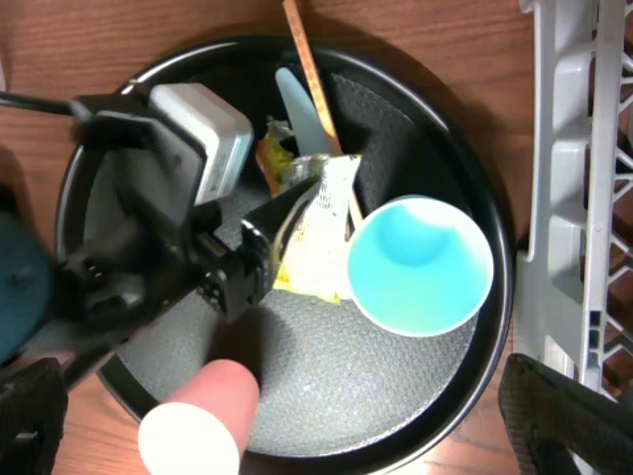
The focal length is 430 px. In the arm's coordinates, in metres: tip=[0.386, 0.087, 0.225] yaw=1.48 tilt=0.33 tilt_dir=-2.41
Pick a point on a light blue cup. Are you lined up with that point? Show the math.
Light blue cup: pixel (420, 256)
Going straight down, the gripper lands at: (351, 244)
Error right in the picture: about 0.042 m
Error up in the picture: about -0.021 m
Picture right, in the arm's axes = (cos(yaw), sin(yaw)) = (cos(1.48), sin(1.48)) = (0.091, 0.996)
Picture up, in the arm's axes = (-sin(yaw), cos(yaw)) = (-0.996, 0.091)
Move = error right * picture right + error up * picture up = 0.042 * (0.091, 0.996) + (-0.021) * (-0.996, 0.091) = (0.025, 0.040) m
Target = tip + move = (0.386, 0.087) + (0.025, 0.040) = (0.411, 0.127) m
Length of the move = sqrt(0.025^2 + 0.040^2) = 0.047 m
Lined up (within 0.02 m)? 0.047 >= 0.02, so no
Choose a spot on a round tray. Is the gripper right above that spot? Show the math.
Round tray: pixel (369, 389)
Going straight down, the gripper lands at: (351, 244)
Error right in the picture: about 0.012 m
Error up in the picture: about -0.136 m
Picture right, in the arm's axes = (cos(yaw), sin(yaw)) = (cos(1.48), sin(1.48)) = (0.091, 0.996)
Picture up, in the arm's axes = (-sin(yaw), cos(yaw)) = (-0.996, 0.091)
Move = error right * picture right + error up * picture up = 0.012 * (0.091, 0.996) + (-0.136) * (-0.996, 0.091) = (0.137, 0.000) m
Target = tip + move = (0.386, 0.087) + (0.137, 0.000) = (0.523, 0.087) m
Length of the move = sqrt(0.137^2 + 0.000^2) = 0.137 m
Lined up (within 0.02 m)? 0.137 >= 0.02, so no
